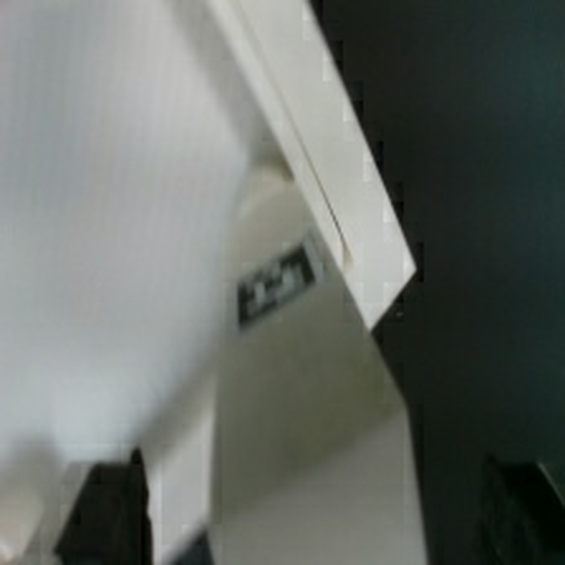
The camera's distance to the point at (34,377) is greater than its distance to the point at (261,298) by 8.3cm.
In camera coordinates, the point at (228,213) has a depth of 18.9cm.
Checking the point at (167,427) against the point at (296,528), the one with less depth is the point at (296,528).
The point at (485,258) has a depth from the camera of 21.0cm.
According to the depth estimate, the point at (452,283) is 21.1cm from the camera.
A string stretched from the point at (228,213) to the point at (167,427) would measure 7.3cm.
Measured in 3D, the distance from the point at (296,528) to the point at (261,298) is 4.9cm.
